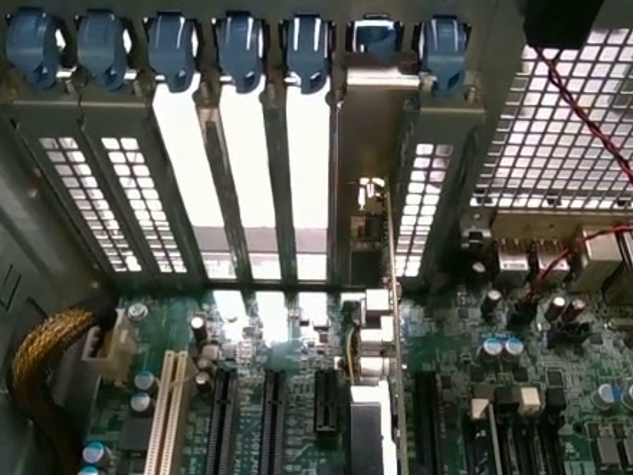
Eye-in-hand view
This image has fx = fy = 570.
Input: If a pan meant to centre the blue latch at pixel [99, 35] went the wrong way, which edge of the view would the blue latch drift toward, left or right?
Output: left
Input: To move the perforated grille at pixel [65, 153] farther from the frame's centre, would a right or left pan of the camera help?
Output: right
